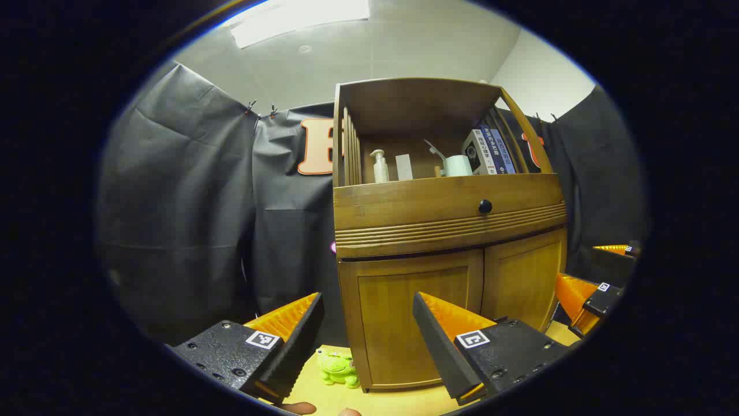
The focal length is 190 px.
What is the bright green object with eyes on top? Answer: It looks like a green frog figure.
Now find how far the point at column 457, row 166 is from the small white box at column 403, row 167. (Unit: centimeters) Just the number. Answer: 20.2
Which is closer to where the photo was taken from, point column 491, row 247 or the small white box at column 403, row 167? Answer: point column 491, row 247
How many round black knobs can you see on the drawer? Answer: Just one.
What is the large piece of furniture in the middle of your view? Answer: It is a brown wooden cabinet with a drawer and doors.
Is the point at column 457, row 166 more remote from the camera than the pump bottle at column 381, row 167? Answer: no
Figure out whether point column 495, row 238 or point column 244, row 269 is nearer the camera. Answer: point column 495, row 238
